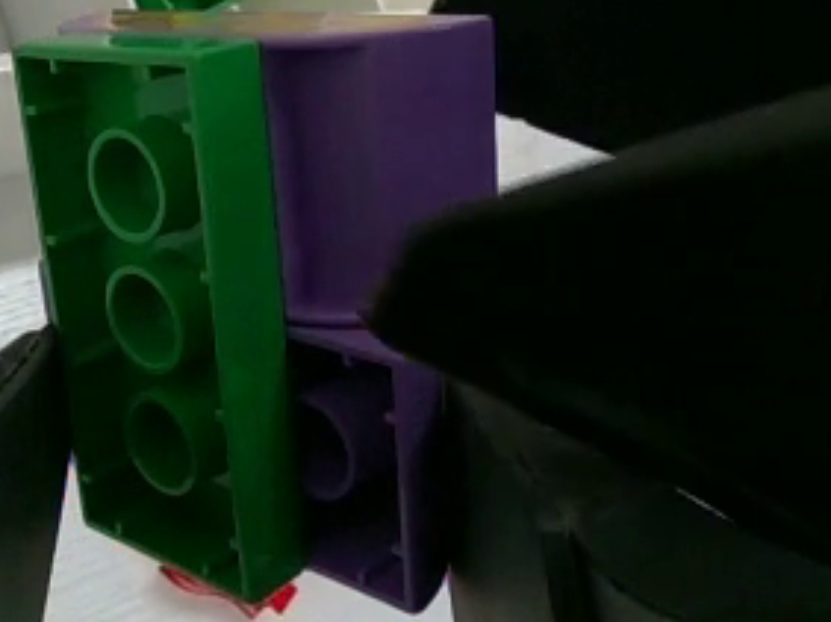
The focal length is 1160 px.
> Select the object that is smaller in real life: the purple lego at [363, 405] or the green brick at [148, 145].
the purple lego
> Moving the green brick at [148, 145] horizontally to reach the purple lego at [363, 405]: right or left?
right
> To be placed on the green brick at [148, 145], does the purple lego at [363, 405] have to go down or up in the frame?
up
